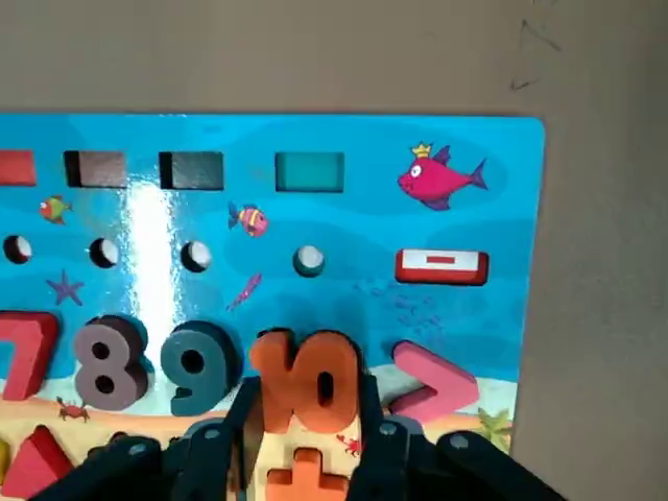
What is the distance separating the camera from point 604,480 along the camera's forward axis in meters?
0.159

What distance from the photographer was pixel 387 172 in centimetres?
14.4

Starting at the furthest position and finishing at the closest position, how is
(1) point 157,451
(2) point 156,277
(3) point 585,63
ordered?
(2) point 156,277 > (3) point 585,63 > (1) point 157,451

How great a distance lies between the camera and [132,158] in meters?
0.153

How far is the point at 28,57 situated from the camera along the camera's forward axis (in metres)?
0.153

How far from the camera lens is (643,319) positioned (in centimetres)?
14.7

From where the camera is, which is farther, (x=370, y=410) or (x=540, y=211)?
(x=540, y=211)

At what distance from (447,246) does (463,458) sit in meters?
0.073

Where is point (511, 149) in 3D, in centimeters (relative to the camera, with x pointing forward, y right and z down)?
(13.9, 6.1, -3.5)

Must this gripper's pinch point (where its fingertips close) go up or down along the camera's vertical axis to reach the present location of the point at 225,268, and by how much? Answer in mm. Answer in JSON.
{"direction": "up", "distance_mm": 48}

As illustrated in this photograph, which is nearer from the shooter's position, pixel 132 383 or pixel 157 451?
pixel 157 451

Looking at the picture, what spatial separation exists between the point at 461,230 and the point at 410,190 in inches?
0.92

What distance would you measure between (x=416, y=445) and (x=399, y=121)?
10.3 centimetres

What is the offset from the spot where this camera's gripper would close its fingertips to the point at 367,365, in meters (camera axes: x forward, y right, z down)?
(0.002, 0.021, -0.010)

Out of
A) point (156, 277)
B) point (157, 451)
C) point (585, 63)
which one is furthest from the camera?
point (156, 277)

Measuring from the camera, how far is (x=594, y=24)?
13.1cm

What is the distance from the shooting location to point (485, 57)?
13.7cm

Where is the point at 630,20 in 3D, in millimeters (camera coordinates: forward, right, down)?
(130, 95, -75)

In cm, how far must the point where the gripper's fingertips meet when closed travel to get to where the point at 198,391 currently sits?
4.7

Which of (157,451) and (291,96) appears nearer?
(157,451)

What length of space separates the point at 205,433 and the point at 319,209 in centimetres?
8.2

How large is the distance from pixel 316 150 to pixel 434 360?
0.088 m

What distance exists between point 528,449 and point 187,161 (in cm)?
17.6

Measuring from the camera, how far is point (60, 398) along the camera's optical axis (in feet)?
0.581

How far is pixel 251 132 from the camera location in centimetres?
14.7

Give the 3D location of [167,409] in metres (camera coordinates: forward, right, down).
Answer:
(0.172, -0.072, 0.067)

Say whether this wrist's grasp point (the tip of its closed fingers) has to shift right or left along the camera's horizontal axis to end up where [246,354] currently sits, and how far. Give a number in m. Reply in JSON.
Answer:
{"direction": "left", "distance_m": 0.027}
